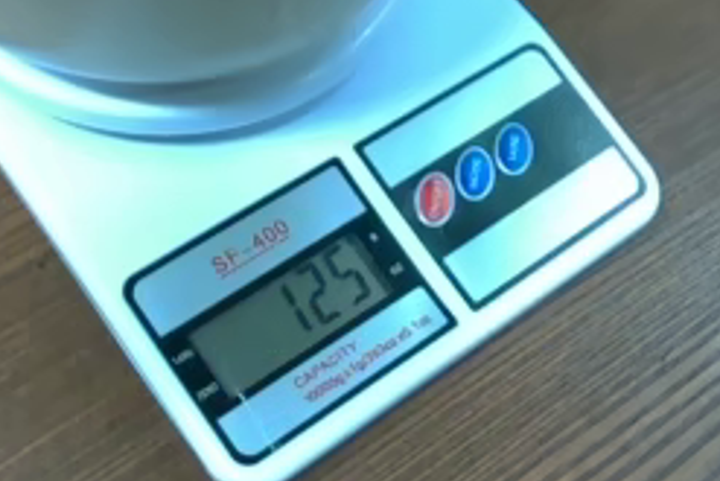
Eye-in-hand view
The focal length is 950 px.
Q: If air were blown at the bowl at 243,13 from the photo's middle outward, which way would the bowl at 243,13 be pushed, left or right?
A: Left
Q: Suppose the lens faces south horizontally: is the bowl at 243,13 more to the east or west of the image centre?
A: East
